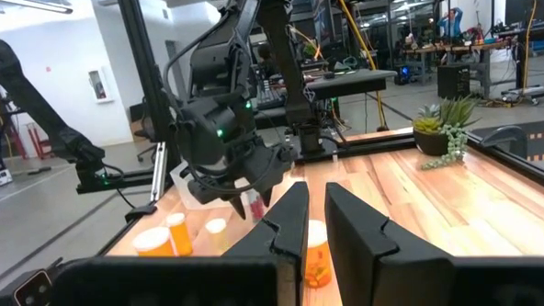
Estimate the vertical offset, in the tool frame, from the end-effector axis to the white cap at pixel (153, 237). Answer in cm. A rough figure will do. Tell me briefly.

It's 20 cm down in the gripper's frame.

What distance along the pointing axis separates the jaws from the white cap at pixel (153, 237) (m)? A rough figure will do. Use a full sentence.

The white cap at pixel (153, 237) lies ahead of the gripper tips, along the gripper axis, by 0.23 m.

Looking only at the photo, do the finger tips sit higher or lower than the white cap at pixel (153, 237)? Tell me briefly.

The finger tips are higher in the photo.

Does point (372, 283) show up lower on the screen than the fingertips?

Yes.

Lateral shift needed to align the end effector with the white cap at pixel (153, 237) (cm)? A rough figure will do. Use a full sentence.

The lateral shift required before the jaws line up with the white cap at pixel (153, 237) is 19 cm left.

